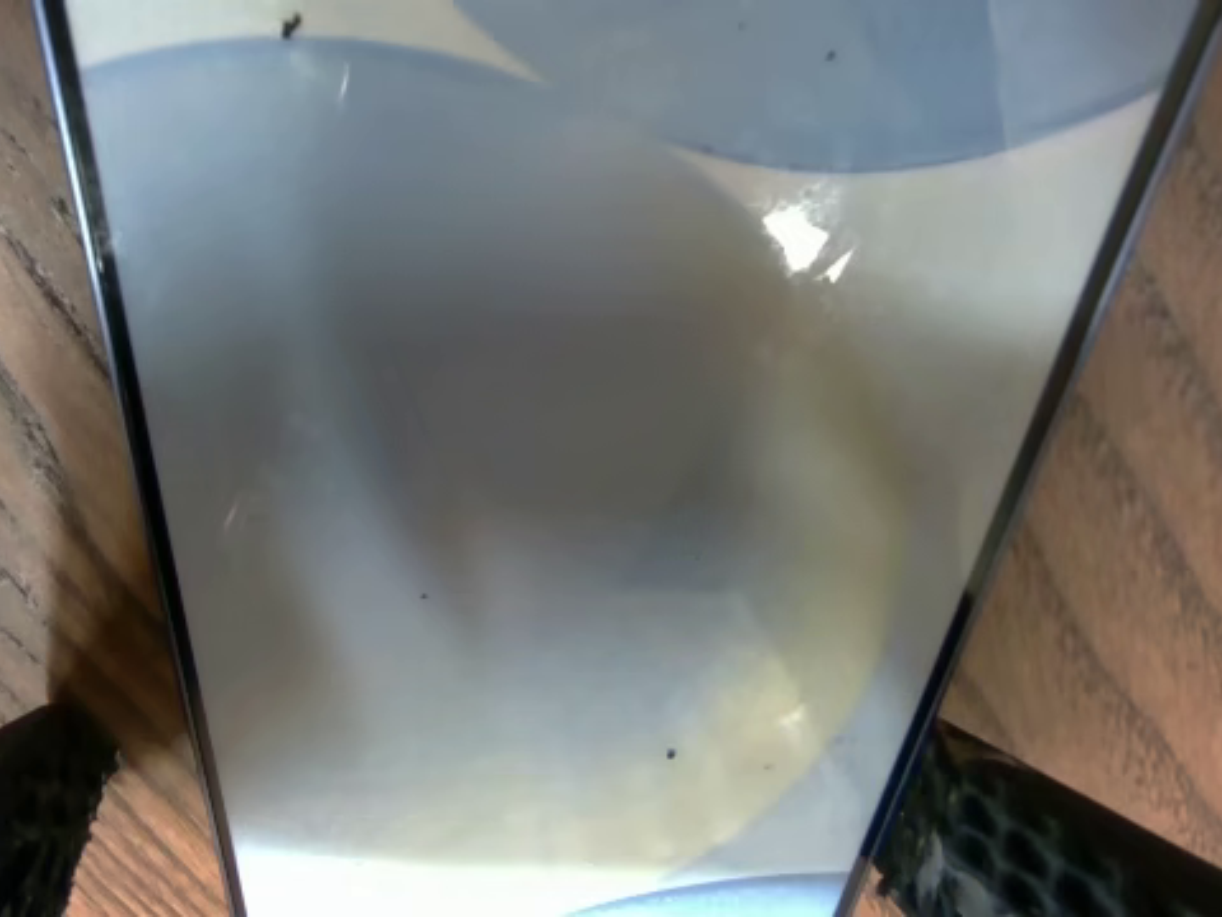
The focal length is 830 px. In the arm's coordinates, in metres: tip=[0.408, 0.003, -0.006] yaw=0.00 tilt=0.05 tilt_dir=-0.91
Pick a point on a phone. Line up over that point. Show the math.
Phone: pixel (604, 289)
Spot straight below the gripper: (488, 752)
Gap right in the picture: about 0.010 m
Gap up in the picture: about 0.055 m
Picture right, in the arm's axes = (cos(yaw), sin(yaw)) = (cos(0.00), sin(0.00)) = (1.000, 0.000)
Picture up, in the arm's axes = (-sin(yaw), cos(yaw)) = (0.000, 1.000)
Move = gap right * picture right + gap up * picture up = 0.010 * (1.000, 0.000) + 0.055 * (0.000, 1.000) = (0.010, 0.055) m
New position = tip + move = (0.408, 0.003) + (0.010, 0.055) = (0.418, 0.058) m
Length of the move = sqrt(0.010^2 + 0.055^2) = 0.056 m
Lined up before the move (within 0.02 m)? 0.056 >= 0.02, so no
